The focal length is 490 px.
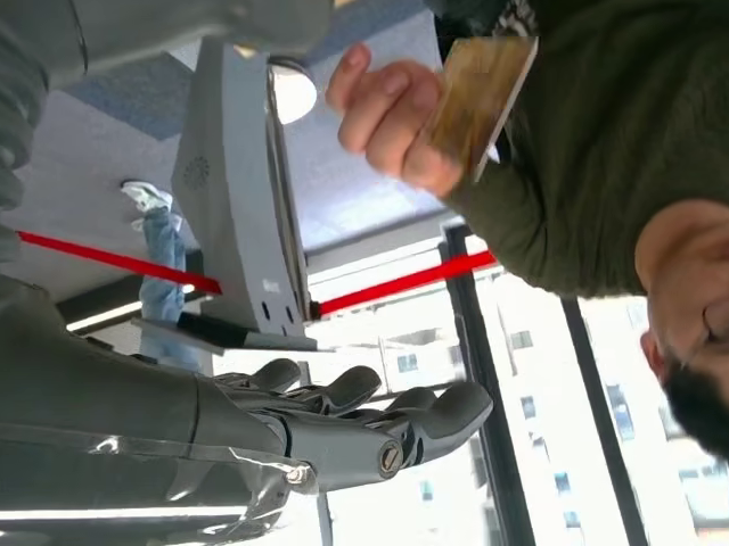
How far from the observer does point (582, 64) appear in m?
0.601

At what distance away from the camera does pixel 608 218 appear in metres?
0.599

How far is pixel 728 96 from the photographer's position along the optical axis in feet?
1.774

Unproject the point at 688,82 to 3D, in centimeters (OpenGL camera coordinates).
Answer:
(35.7, 21.0, -54.8)

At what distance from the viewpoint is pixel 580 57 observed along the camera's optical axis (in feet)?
1.984

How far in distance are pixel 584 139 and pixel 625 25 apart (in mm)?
136

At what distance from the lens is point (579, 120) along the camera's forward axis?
606 mm

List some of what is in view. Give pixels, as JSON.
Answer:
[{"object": "tan card", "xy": [477, 96]}]

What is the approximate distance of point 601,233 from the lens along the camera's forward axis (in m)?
0.608

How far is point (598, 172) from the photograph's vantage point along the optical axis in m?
0.598

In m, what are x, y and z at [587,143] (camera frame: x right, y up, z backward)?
(0.273, 0.158, -0.608)

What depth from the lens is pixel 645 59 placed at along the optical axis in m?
0.578
